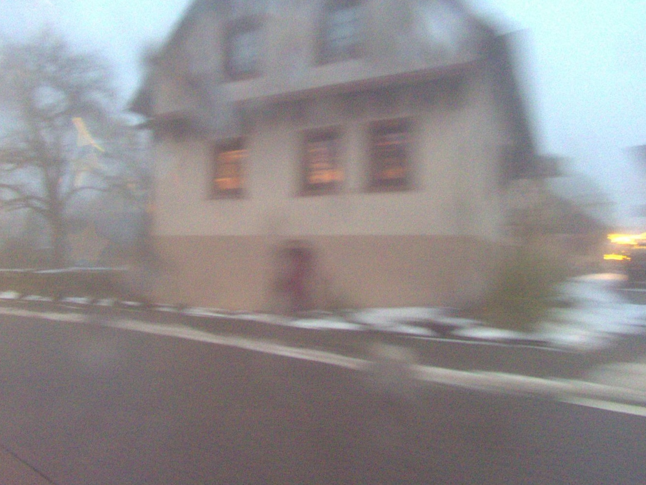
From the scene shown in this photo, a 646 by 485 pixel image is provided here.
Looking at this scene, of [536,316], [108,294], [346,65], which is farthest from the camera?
[108,294]

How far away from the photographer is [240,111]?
163 cm

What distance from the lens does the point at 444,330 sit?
7959 millimetres

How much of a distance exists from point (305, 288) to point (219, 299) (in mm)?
2239

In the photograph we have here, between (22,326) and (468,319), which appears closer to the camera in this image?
(468,319)

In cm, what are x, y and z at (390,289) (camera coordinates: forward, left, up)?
(984, -135, -93)

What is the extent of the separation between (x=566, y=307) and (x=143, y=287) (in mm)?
10049

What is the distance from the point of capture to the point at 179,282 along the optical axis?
40.3 feet

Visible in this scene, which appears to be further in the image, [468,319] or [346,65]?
[468,319]

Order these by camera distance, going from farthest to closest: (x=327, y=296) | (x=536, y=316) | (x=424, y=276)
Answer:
(x=327, y=296)
(x=424, y=276)
(x=536, y=316)

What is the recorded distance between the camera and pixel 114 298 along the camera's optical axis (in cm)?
1334

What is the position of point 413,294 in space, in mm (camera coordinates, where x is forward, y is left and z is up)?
(9641, -1777, -1005)

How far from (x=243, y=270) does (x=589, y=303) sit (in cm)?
712

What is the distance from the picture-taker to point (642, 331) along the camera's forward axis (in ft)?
24.6

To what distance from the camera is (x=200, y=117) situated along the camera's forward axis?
5.73ft

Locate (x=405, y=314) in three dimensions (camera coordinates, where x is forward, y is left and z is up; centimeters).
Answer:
(938, -158, -135)

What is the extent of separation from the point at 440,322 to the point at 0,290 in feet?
50.4

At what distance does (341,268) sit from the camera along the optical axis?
10.3 metres

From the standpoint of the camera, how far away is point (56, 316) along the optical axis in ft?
36.1

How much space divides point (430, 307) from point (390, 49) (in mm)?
8520

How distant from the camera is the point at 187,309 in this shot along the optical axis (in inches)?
452

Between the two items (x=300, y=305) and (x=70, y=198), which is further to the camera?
(x=70, y=198)

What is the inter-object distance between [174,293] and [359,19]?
12125 millimetres
